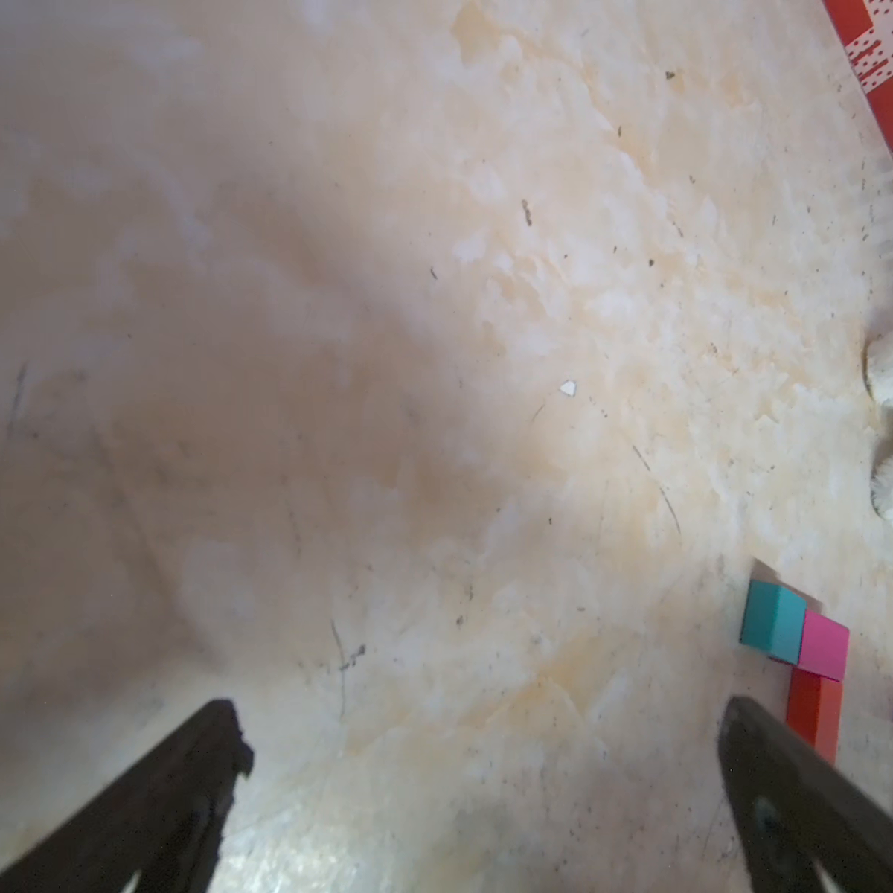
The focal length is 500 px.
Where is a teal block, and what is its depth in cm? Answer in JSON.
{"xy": [774, 618], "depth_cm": 23.6}
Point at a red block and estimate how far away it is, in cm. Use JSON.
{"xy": [813, 702], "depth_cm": 26.3}
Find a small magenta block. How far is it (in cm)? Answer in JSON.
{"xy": [823, 634], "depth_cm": 26.3}
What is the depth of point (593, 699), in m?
0.184
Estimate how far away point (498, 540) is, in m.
0.159
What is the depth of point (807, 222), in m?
0.297
